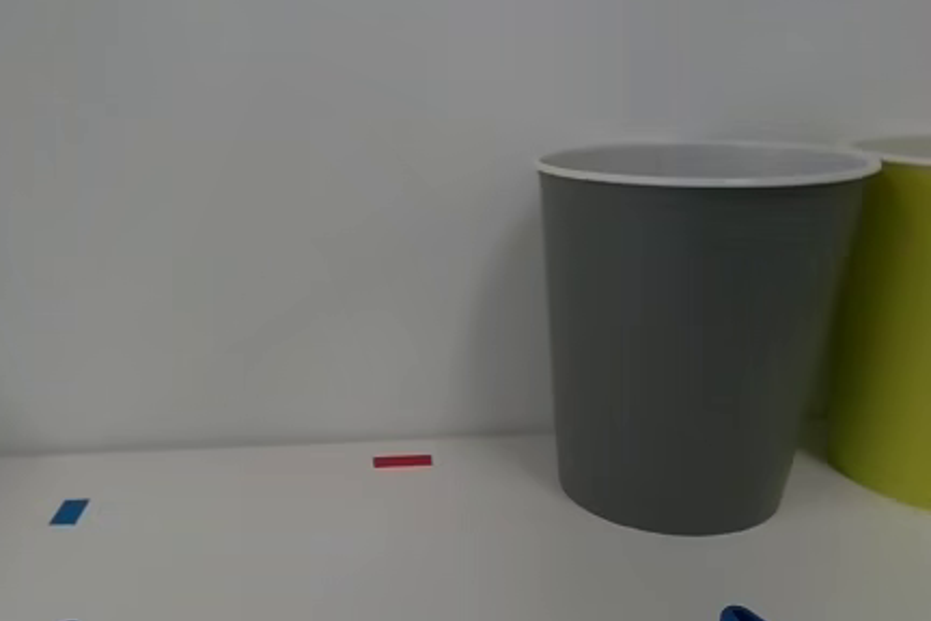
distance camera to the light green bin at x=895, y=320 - 53.8 centimeters
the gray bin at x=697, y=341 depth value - 47.7 centimeters
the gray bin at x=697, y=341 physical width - 16.5 centimeters
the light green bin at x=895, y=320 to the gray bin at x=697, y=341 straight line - 16.2 centimeters
